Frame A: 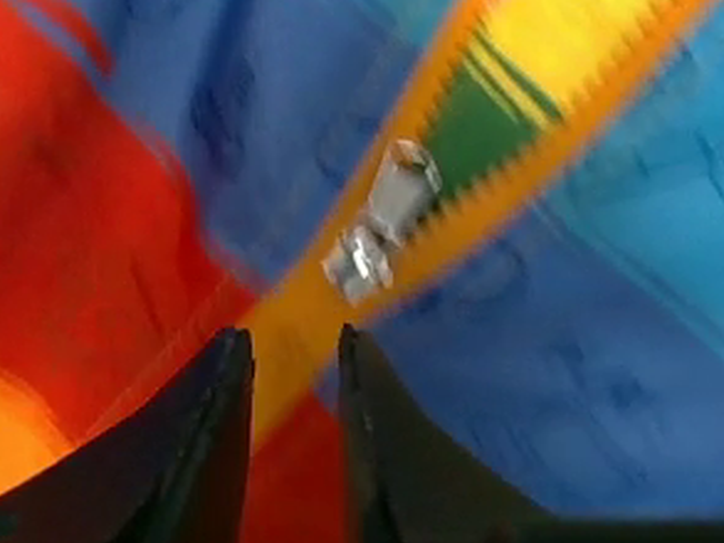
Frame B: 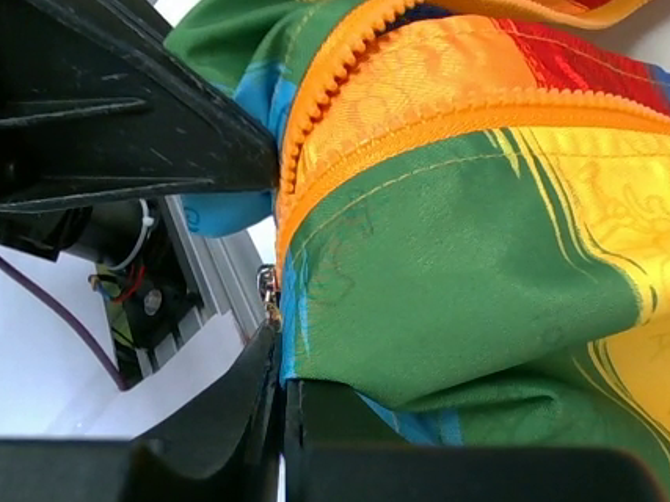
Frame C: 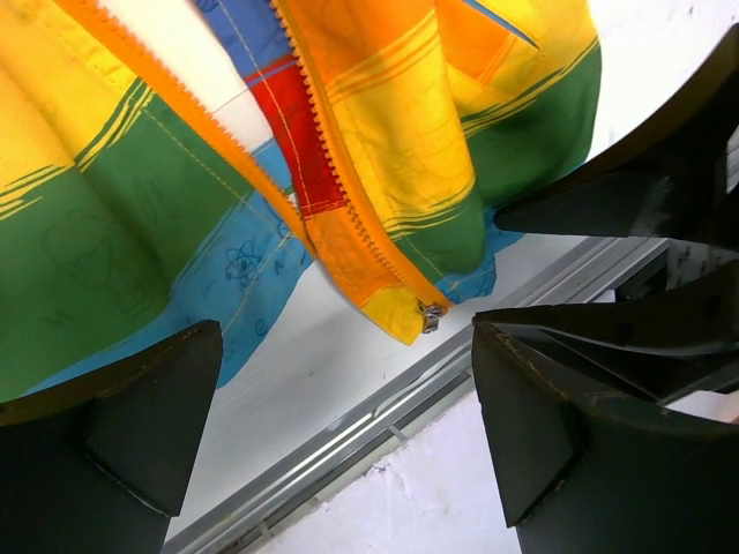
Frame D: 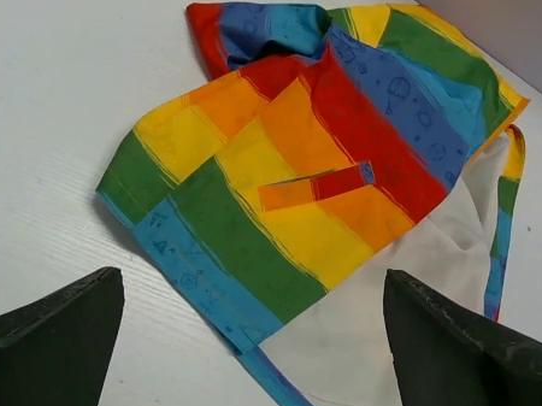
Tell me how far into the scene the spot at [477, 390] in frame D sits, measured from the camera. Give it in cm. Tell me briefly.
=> Looks like 7.9 centimeters.
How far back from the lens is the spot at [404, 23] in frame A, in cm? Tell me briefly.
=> Depth: 16.6 centimeters.
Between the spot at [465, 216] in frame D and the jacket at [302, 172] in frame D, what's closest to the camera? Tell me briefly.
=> Should be the jacket at [302, 172] in frame D.
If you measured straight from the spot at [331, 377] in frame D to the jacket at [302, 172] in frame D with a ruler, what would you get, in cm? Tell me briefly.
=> Around 20.3 centimeters.
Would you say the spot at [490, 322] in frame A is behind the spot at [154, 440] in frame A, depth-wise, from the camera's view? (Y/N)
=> Y.
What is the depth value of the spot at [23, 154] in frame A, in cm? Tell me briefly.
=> Depth: 17.0 centimeters.
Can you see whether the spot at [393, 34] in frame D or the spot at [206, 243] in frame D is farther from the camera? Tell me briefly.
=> The spot at [393, 34] in frame D is further away.
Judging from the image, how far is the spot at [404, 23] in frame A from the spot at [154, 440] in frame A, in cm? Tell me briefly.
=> It comes to 9.5 centimeters.
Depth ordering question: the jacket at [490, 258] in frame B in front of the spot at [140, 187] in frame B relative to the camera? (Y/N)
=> Y.
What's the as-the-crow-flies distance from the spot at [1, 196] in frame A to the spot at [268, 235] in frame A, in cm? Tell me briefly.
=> They're about 4.9 centimeters apart.
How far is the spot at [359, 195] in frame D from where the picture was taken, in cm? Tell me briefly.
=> Maybe 48.1 centimeters.
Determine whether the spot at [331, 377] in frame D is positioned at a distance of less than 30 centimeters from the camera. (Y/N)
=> N.
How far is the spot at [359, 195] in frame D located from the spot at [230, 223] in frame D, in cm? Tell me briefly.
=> Estimated: 13.8 centimeters.
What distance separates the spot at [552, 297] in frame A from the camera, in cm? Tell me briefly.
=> That's 16.8 centimeters.
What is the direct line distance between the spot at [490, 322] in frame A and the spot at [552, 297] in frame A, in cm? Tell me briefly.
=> That's roughly 1.2 centimeters.
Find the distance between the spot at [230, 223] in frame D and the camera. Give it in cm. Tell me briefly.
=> It's about 43.0 centimeters away.
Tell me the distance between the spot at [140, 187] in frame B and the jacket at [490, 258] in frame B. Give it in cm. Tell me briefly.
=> I get 9.3 centimeters.
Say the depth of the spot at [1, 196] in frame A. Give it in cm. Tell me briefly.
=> I'd estimate 17.1 centimeters.
